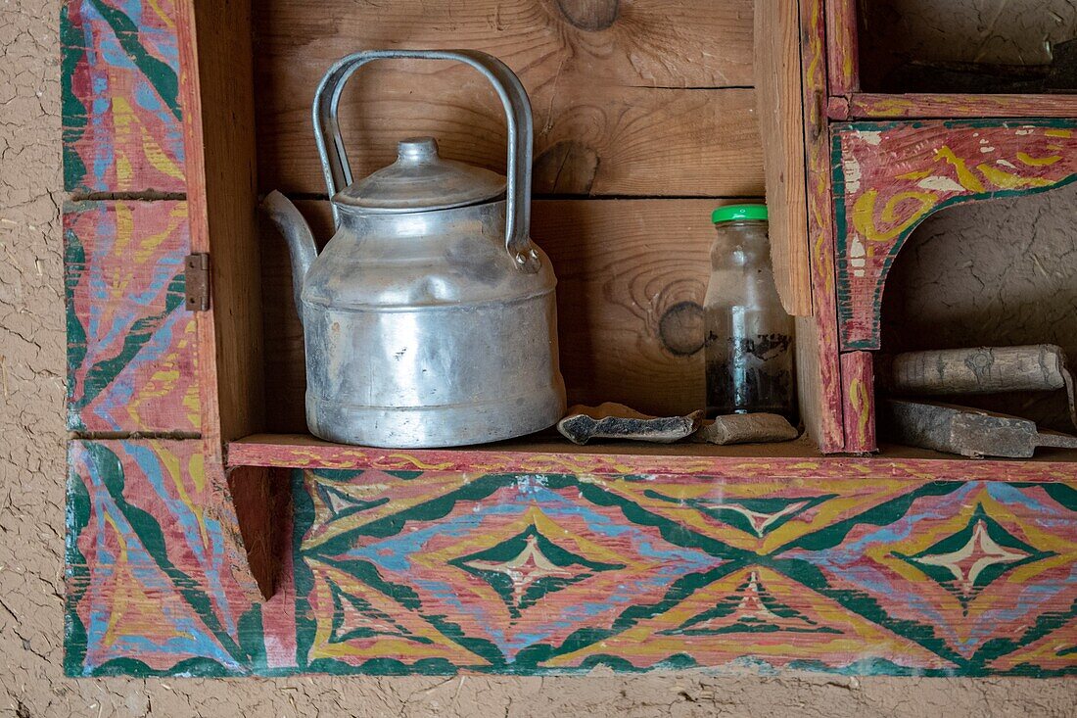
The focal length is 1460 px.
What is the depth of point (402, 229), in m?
1.134
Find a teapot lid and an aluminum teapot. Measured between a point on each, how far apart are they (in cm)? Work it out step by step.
Teapot lid: at (421, 182), depth ≈ 114.0 cm
Aluminum teapot: at (426, 286), depth ≈ 111.2 cm
Difference across the image ≈ 8.2 cm
Depth difference = 114.0 − 111.2 = 2.8 cm
Distance = √(difference across the image² + depth difference²) = √(8.2² + 2.8²) = 8.7 cm
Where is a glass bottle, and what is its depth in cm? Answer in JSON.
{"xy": [746, 321], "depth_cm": 125.5}
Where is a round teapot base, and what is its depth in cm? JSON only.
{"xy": [434, 422], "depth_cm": 112.1}
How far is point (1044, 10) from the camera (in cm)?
127.3
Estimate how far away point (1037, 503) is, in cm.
124.6
